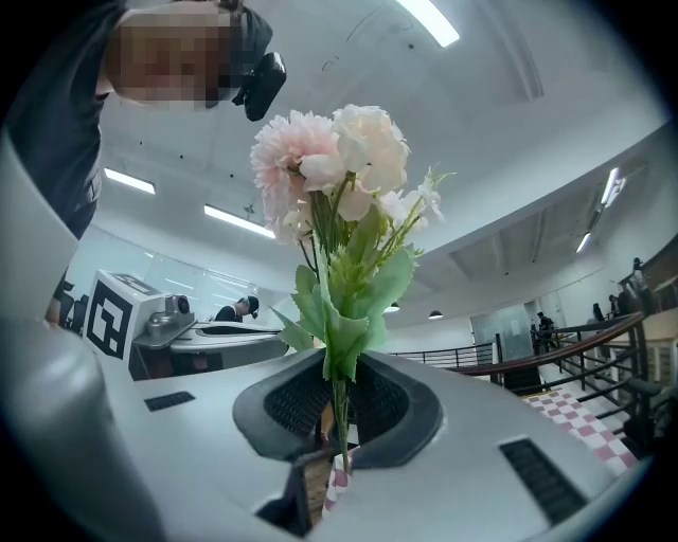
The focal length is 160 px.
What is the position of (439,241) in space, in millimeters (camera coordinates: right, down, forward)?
(1012, -295, 1469)

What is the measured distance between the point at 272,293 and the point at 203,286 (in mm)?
1486

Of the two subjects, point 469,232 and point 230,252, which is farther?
point 230,252

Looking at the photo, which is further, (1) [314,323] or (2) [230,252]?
(2) [230,252]

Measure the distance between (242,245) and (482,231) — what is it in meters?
3.940

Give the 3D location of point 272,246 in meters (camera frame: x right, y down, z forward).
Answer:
(-1.495, -0.552, 3.399)

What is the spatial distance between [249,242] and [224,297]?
1.292m

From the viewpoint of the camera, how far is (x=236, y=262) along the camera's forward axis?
306.9 centimetres

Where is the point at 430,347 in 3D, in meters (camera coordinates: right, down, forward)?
(3.280, 2.784, 5.013)

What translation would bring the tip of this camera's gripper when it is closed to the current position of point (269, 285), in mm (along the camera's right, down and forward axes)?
(-1570, 273, 3316)

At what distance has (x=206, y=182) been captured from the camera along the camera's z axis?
2.169 meters

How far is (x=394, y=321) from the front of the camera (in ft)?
20.566

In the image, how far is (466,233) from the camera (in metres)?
1.244

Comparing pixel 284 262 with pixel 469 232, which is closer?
pixel 469 232

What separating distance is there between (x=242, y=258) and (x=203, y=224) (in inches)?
42.74

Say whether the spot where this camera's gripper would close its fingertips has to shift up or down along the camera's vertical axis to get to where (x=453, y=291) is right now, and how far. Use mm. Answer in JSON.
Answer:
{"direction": "down", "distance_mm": 654}

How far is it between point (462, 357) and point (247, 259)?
689.7 cm

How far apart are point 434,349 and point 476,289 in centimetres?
251.6

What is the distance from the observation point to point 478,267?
3814 millimetres

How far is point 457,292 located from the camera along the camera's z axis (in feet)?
15.269

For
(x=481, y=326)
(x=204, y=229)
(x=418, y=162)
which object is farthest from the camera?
(x=481, y=326)

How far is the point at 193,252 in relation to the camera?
253.9 cm

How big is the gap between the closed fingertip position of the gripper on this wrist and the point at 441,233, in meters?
1.769

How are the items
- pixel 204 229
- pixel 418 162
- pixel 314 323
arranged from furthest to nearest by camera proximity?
pixel 204 229 > pixel 418 162 > pixel 314 323

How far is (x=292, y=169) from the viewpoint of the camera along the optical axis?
9.6cm

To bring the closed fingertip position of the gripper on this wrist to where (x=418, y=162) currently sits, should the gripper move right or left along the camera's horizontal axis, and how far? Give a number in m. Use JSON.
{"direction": "right", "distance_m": 1.095}

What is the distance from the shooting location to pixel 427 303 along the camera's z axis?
538.4cm
